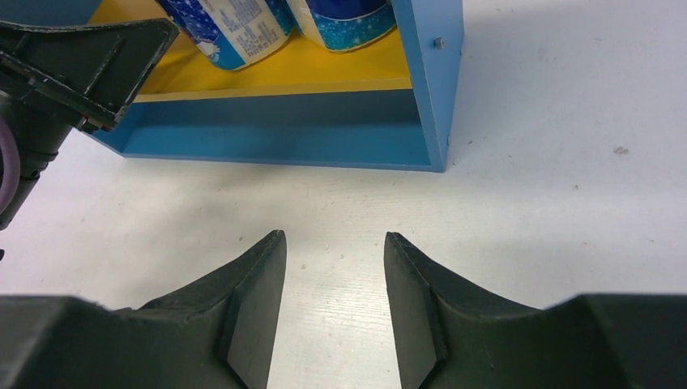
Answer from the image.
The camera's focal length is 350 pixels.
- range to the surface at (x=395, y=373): 0.300 m
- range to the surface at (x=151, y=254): 0.456 m
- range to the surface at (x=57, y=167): 0.623 m
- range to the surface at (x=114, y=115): 0.234 m
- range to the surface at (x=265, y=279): 0.108 m
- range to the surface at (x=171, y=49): 0.384 m
